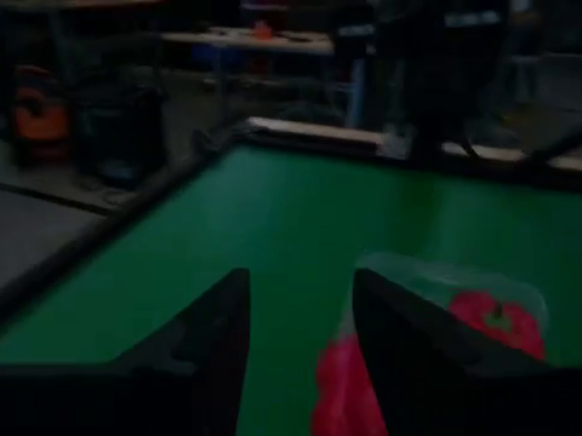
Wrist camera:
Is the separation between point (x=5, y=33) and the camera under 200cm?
no
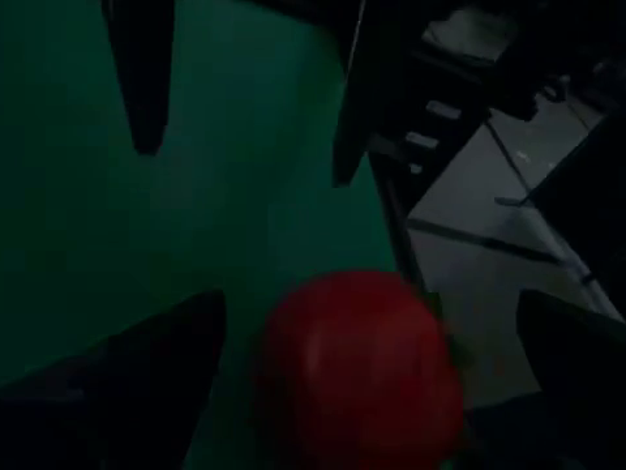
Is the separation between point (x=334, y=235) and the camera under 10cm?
no
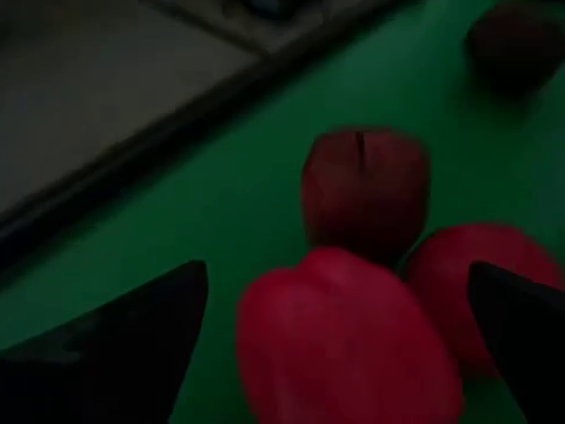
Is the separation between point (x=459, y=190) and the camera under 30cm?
yes
